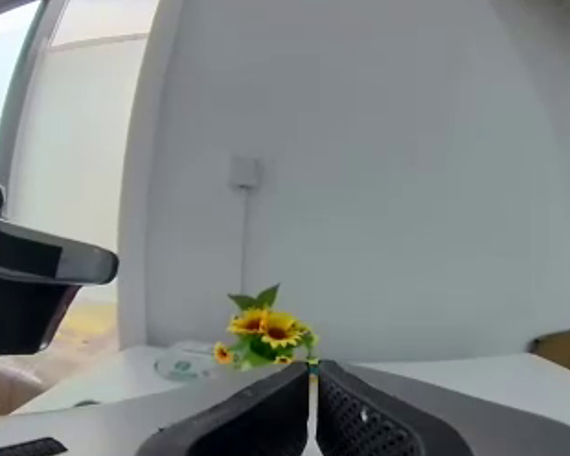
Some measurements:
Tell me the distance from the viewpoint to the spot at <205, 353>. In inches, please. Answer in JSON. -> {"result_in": 23.0}
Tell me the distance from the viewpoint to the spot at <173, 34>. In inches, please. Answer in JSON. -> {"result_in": 30.9}
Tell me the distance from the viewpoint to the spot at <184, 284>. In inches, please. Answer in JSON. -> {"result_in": 30.9}
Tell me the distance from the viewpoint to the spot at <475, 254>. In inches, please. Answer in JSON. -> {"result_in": 31.3}
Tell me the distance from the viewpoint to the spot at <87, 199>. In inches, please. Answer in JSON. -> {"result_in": 44.1}
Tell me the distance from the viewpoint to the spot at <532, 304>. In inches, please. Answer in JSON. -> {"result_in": 31.3}
